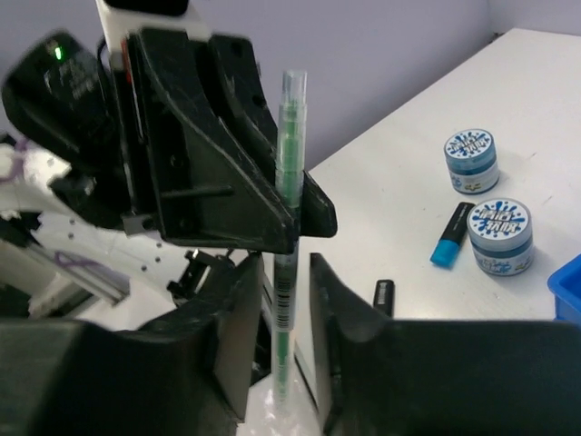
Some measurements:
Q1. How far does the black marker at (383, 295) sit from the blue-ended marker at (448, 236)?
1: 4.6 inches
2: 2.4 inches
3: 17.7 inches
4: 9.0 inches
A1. 1

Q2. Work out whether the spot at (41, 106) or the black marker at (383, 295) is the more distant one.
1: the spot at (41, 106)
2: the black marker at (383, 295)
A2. 2

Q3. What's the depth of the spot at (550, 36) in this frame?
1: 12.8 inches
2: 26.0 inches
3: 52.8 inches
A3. 2

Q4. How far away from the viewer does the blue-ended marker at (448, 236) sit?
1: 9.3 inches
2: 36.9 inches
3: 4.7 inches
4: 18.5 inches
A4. 4

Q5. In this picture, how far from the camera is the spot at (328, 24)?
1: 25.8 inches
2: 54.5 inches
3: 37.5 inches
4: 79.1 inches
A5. 1

